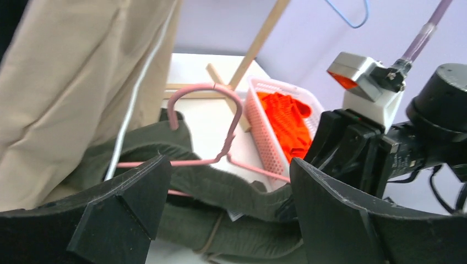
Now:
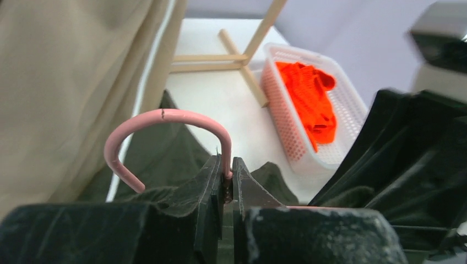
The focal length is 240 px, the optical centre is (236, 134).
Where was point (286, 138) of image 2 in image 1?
[267, 159]
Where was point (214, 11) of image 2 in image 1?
[202, 47]
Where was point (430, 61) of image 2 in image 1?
moved
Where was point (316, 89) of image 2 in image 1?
[293, 115]
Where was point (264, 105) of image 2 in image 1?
[247, 130]
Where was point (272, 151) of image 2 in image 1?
[255, 171]
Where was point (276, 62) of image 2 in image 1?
[258, 92]
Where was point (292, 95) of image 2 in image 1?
[271, 121]
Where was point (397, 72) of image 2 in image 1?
hidden
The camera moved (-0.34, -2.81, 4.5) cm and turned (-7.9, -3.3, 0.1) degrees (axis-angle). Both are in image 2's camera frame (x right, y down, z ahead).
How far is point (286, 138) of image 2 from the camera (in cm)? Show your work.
Same point in image 1: (267, 159)
Lens distortion: small
Without the rotation = (267, 159) rotated by (7.9, 3.3, -0.1) degrees = (281, 126)
Parallax in y = 126 - 138 = -12 px
Pixels from centre = 126 - 134 = -8 px
Depth = (focal length * move down - pixels from centre * move ahead) / parallax = (240 * (-2.81) - (-8) * 4.5) / (-12) = (-674.4 - (-36)) / (-12) = -638.4 / (-12) = 53.2 cm
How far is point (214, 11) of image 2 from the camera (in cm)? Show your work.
Same point in image 1: (202, 47)
Lens distortion: small
Without the rotation = (202, 47) rotated by (7.9, 3.3, -0.1) degrees = (214, 8)
Parallax in y = 8 - 11 = -3 px, too small to triangulate
Depth by eye ≈ 75.3 cm
